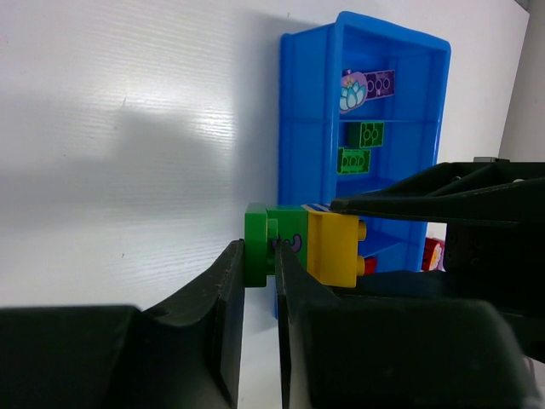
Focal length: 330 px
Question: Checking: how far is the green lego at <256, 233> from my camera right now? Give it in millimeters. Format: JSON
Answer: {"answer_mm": 138}

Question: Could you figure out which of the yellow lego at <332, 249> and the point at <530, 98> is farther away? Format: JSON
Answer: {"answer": "point at <530, 98>"}

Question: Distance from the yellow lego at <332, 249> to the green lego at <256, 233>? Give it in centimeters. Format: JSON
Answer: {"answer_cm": 3.4}

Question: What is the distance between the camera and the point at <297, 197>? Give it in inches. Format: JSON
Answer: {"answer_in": 14.1}

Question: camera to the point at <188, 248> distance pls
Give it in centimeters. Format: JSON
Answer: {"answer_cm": 33.1}

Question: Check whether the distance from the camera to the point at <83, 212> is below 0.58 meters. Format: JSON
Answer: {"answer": true}

